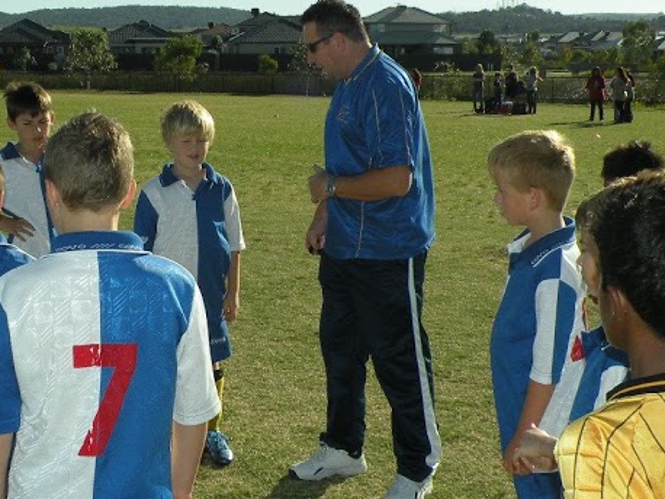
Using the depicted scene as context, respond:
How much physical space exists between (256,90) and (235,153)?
40.9m

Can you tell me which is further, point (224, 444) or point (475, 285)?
point (475, 285)

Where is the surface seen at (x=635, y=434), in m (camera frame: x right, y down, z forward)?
(0.57, 0.35, 1.98)

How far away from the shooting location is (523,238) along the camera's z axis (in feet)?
13.4

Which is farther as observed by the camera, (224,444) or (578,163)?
(578,163)

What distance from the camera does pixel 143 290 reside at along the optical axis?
2580 millimetres

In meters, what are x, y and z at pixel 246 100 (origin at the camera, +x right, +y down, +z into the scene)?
(-4.68, -8.05, 51.47)

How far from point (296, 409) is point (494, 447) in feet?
4.14

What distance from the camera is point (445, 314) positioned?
8842mm

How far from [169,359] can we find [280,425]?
140 inches

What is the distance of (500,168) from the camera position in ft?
12.8

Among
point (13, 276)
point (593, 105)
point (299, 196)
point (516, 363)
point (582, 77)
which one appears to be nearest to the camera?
point (13, 276)

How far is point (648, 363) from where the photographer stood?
6.80 ft

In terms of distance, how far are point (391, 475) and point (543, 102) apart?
48266 millimetres

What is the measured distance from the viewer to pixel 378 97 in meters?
4.89

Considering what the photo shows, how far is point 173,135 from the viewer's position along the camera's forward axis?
196 inches

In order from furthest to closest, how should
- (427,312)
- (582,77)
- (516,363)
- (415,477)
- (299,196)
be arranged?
(582,77), (299,196), (427,312), (415,477), (516,363)

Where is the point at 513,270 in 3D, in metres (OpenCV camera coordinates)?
(0.71, 0.08, 3.96)

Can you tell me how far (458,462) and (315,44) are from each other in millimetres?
2511

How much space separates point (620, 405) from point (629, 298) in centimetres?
22

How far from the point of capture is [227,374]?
7.03 meters

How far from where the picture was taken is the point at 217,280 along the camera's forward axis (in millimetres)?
5353

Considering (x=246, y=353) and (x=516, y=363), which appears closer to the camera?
(x=516, y=363)
